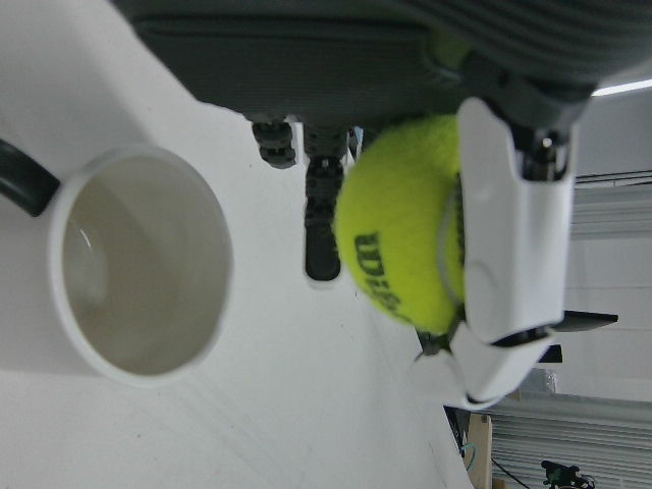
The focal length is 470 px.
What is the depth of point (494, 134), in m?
0.07
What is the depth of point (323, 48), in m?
0.08
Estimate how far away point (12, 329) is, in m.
0.17
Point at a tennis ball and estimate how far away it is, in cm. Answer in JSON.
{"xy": [397, 219], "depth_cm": 9.8}
